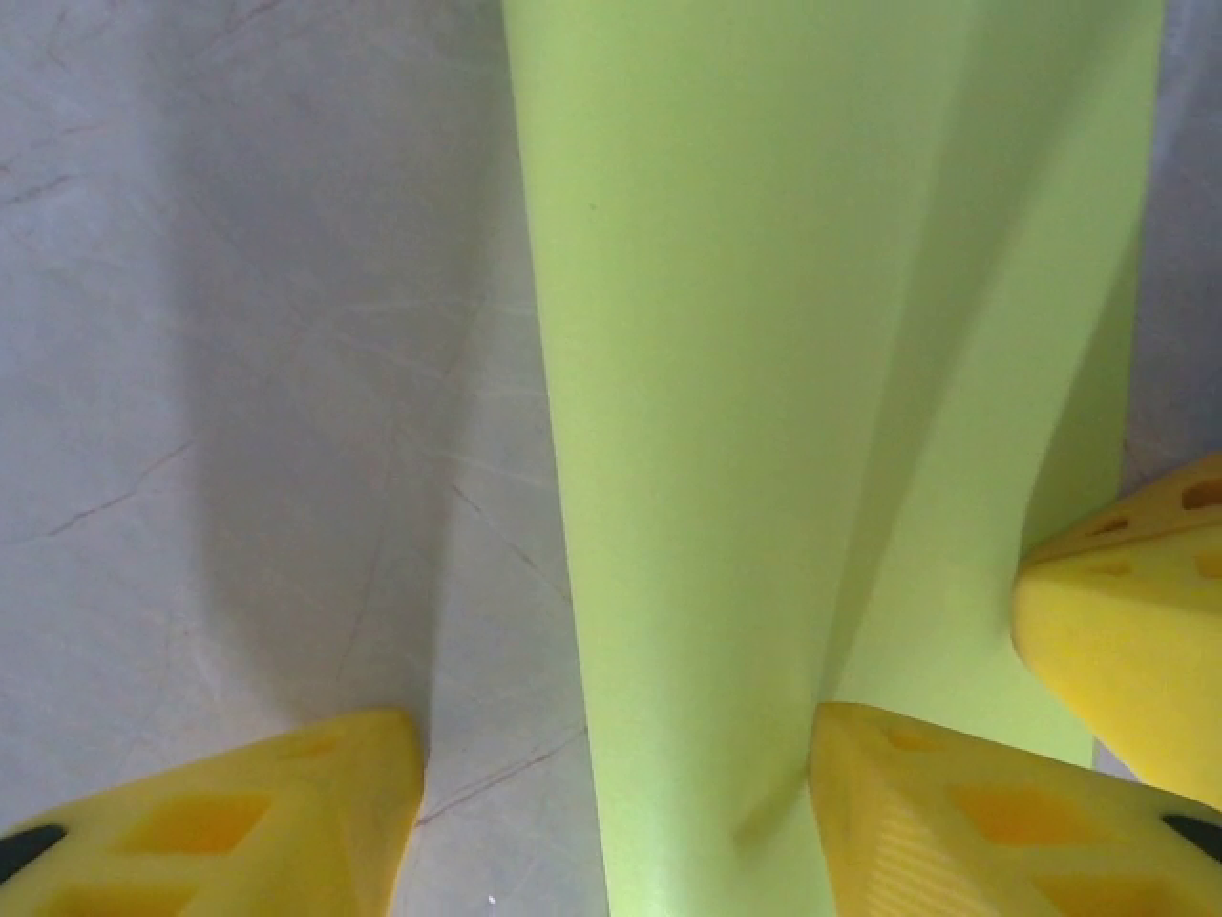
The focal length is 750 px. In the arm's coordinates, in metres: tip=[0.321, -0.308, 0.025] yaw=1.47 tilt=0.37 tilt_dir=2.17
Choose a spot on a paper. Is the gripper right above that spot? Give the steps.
Paper: pixel (764, 383)
Where the gripper would land: (595, 723)
Error right in the image ≈ 0.021 m
Error up in the image ≈ 0.044 m
Image right, in the arm's axes = (cos(yaw), sin(yaw)) = (cos(1.47), sin(1.47)) = (0.101, 0.995)
Image up, in the arm's axes = (-sin(yaw), cos(yaw)) = (-0.995, 0.101)
Move = error right × image right + error up × image up = 0.021 × (0.101, 0.995) + 0.044 × (-0.995, 0.101) = (-0.042, 0.025) m
Target = tip + move = (0.321, -0.308) + (-0.042, 0.025) = (0.279, -0.283) m
Length of the move = √((-0.042)² + 0.025²) = 0.049 m
Lined up (within 0.02 m)? 0.049 ≥ 0.02, so no
